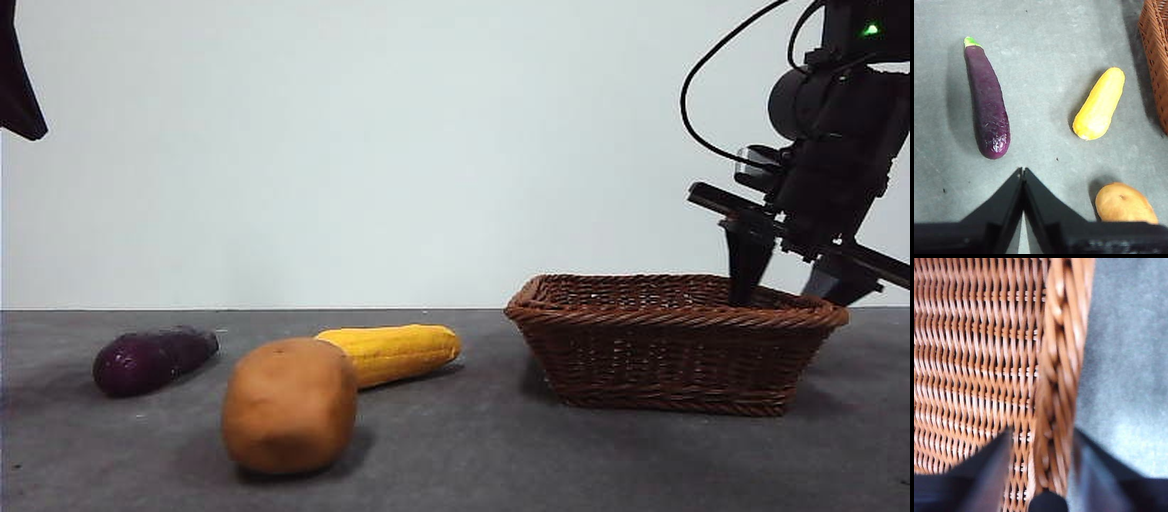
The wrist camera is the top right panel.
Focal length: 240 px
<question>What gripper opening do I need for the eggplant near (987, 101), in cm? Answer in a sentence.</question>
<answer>The true width of the eggplant near (987, 101) is 4 centimetres.</answer>
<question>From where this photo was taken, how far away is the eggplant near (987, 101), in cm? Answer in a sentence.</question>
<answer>Measured from the camera, the eggplant near (987, 101) is 28 centimetres away.</answer>
